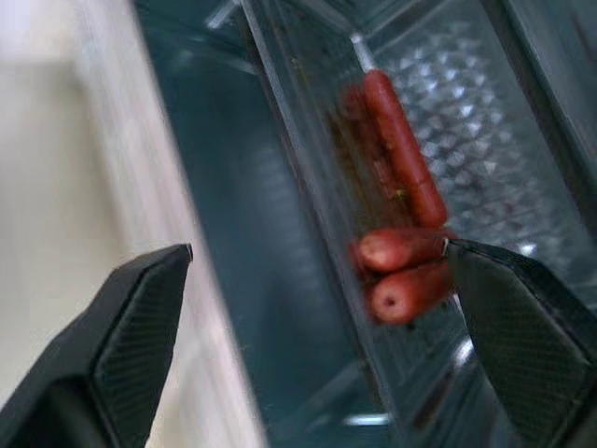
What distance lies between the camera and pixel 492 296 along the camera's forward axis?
0.077m

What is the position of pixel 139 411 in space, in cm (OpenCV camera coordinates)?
(-2.9, 3.5, 6.8)

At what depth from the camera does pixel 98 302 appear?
67 mm

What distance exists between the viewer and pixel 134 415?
6.6 cm

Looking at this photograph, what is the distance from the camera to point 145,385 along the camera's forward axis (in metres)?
0.070

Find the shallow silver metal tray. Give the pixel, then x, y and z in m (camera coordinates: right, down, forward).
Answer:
(476, 140), at (0.135, -0.062, 0.271)

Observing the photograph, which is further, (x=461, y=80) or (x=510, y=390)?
(x=461, y=80)

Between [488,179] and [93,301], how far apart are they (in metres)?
0.273

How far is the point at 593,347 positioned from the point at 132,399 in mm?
77

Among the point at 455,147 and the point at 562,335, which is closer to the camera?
the point at 562,335

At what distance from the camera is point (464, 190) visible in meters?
0.278

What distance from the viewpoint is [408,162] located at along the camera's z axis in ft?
0.755

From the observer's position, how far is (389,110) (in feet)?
0.790

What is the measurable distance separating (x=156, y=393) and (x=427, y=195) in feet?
0.629

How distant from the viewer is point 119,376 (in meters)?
0.061

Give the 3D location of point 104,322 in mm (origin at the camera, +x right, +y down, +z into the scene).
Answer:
(-32, 17, 62)

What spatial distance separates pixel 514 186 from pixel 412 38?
138 millimetres

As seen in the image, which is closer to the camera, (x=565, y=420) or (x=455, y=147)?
(x=565, y=420)
